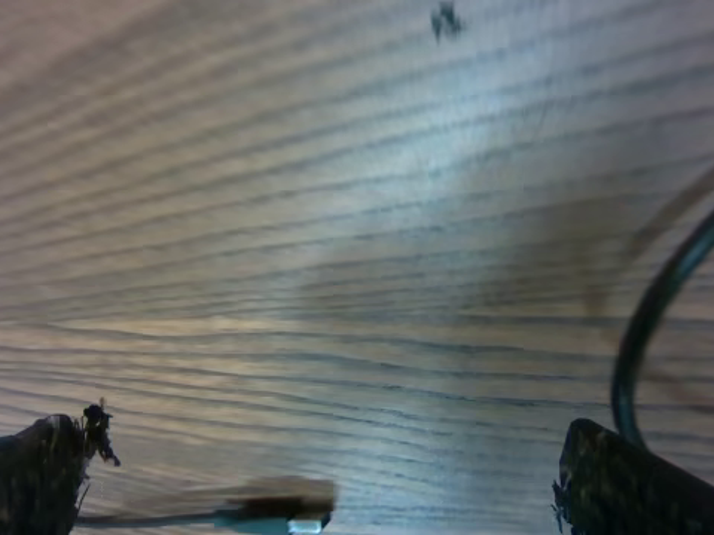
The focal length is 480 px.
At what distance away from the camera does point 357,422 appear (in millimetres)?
179

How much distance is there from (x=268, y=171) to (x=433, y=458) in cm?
11.8

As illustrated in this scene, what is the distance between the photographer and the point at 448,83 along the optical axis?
149 millimetres

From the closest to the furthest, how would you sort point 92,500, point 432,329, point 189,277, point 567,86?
point 567,86 < point 432,329 < point 189,277 < point 92,500

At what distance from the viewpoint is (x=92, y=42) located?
179mm

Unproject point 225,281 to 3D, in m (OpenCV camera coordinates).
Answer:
(-0.051, 0.005, 0.183)

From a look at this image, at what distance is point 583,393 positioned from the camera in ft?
0.51

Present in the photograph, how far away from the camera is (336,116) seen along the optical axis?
16.0 centimetres

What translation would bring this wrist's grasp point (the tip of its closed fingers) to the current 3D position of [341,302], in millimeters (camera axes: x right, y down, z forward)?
(0, -22, 77)

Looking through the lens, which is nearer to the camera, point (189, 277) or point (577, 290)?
point (577, 290)

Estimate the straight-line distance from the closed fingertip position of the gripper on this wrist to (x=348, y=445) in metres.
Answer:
0.09

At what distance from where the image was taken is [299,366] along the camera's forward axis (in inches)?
7.13

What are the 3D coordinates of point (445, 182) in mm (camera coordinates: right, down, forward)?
(28, -27, 155)

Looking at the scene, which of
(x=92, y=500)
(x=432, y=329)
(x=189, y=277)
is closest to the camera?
(x=432, y=329)

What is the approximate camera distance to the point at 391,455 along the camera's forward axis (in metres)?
0.18

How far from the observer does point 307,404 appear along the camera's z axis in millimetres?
183

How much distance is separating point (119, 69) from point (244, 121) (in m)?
0.06

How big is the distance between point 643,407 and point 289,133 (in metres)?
0.14

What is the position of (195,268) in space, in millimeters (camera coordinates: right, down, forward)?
(-63, 0, 185)

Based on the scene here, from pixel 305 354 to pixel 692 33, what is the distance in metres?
0.15

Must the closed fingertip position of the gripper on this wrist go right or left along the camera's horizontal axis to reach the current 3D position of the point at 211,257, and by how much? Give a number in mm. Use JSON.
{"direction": "left", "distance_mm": 50}

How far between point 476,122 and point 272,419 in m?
0.13

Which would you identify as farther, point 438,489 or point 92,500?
point 92,500

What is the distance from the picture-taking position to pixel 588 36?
137 mm

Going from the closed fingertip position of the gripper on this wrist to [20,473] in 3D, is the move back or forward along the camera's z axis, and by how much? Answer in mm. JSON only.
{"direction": "back", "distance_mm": 24}

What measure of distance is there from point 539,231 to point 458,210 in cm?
2.5

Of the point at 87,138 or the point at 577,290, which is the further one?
the point at 87,138
